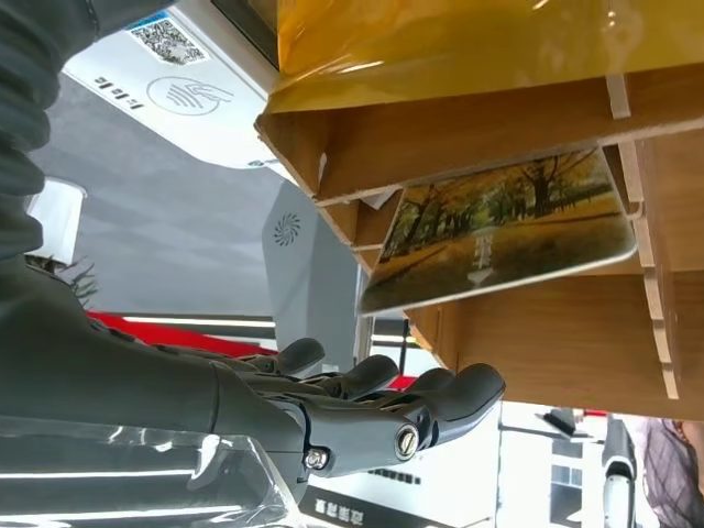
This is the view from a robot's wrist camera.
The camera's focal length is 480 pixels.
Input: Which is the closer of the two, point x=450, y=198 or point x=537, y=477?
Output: point x=450, y=198
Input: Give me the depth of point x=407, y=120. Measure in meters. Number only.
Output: 0.153
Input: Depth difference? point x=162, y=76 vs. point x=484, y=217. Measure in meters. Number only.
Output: 0.088
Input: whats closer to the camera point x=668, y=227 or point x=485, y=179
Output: point x=485, y=179
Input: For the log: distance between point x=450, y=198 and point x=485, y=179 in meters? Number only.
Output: 0.011
